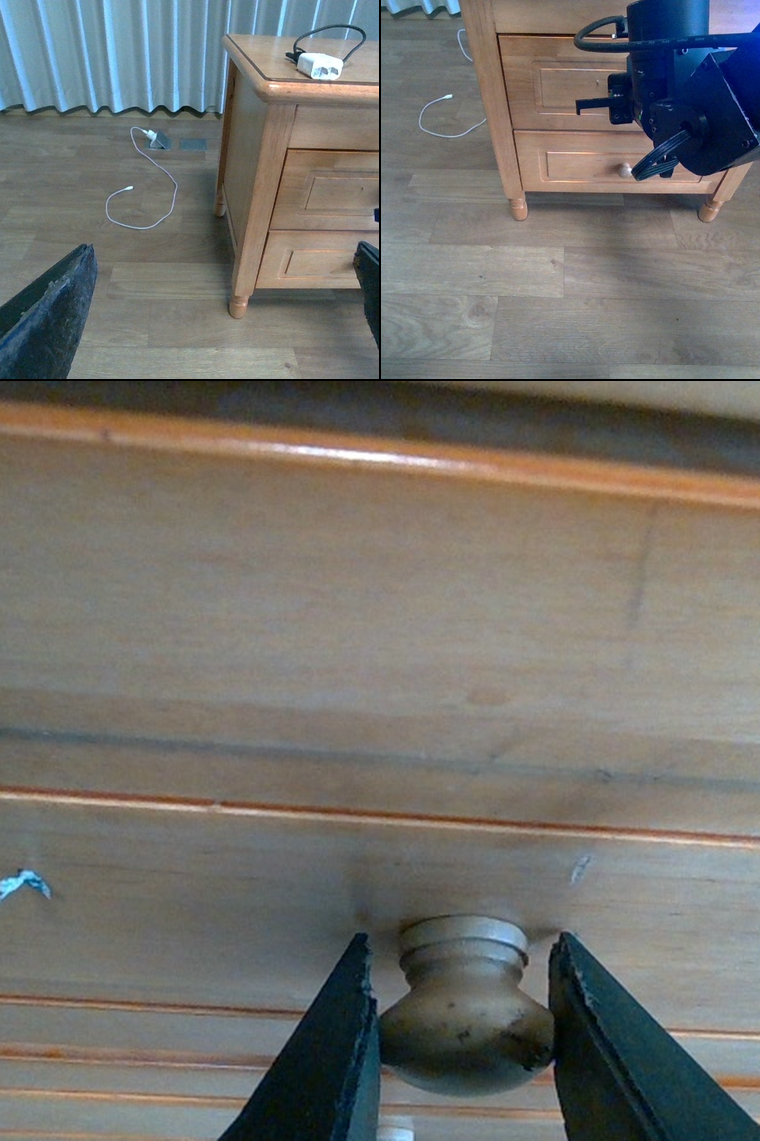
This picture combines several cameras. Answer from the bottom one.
> Please work out how wide the round pale knob at <467, 1009> is. [inches] Return JSON.
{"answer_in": 0.7}
> Please estimate how far the round pale knob at <467, 1009> lies from the drawer at <173, 713>. [inches] Return JSON.
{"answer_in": 1.9}
> Next: the drawer at <173, 713> or the round pale knob at <467, 1009>, which is closer to the camera? Return JSON.
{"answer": "drawer"}
